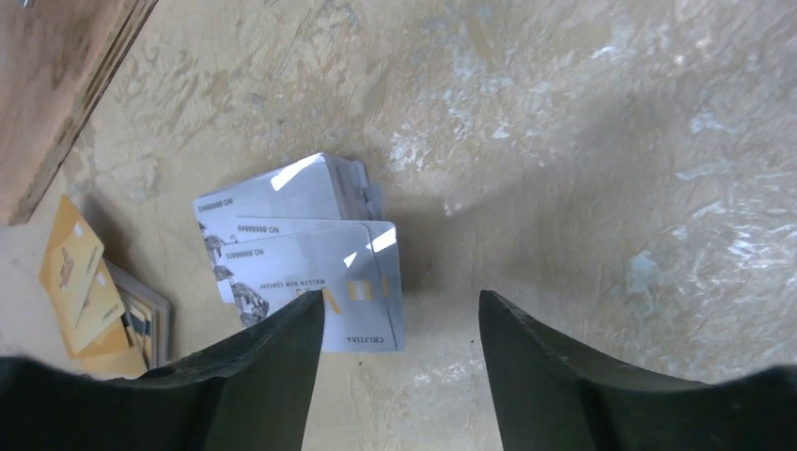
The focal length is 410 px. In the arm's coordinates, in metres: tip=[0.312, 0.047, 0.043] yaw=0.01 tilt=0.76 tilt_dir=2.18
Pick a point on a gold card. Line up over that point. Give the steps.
Gold card: at (73, 254)
Going straight down, the gripper lands at: (437, 277)
Offset right in the image ≈ -0.254 m
Offset up in the image ≈ -0.015 m, ignoring height (the point only appears above the landing spot because of the viewpoint)
Image right, in the arm's axes = (cos(yaw), sin(yaw)) = (cos(0.01), sin(0.01)) = (1.000, 0.010)
Image up, in the arm's axes = (-sin(yaw), cos(yaw)) = (-0.010, 1.000)
Move = offset right × image right + offset up × image up = -0.254 × (1.000, 0.010) + (-0.015) × (-0.010, 1.000) = (-0.254, -0.018) m
Goal = tip + move = (0.312, 0.047) + (-0.254, -0.018) = (0.058, 0.029) m
Length of the move = √((-0.254)² + (-0.018)²) = 0.255 m
Lined up before moving (within 0.02 m)? 0.255 ≥ 0.02, so no
